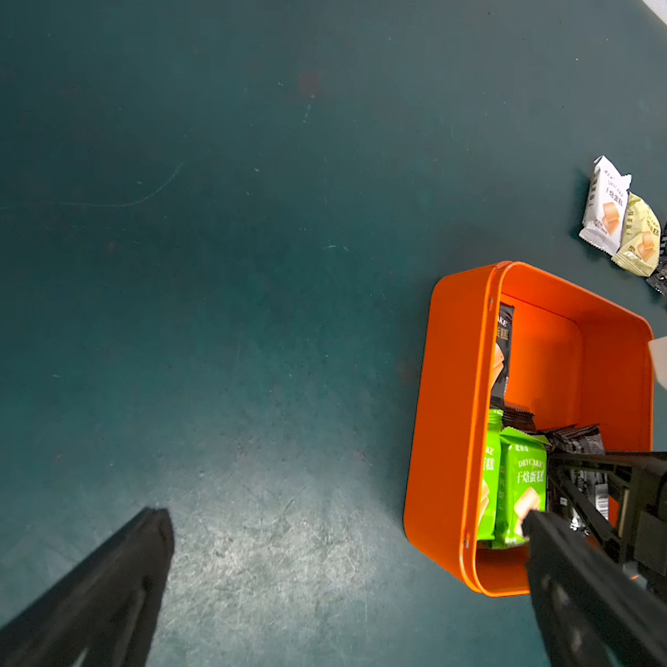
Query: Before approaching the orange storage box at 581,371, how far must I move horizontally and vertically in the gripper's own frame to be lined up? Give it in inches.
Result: right: 8.1, down: 3.7
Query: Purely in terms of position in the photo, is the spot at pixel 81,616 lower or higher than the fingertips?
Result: lower
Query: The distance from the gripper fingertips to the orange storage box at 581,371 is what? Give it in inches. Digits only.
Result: 12.2
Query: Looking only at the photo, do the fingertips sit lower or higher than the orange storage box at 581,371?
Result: lower
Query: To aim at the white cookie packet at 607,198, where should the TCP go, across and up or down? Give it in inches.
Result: right: 9.8, up: 1.1
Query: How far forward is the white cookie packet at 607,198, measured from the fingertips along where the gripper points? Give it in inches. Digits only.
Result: 12.2
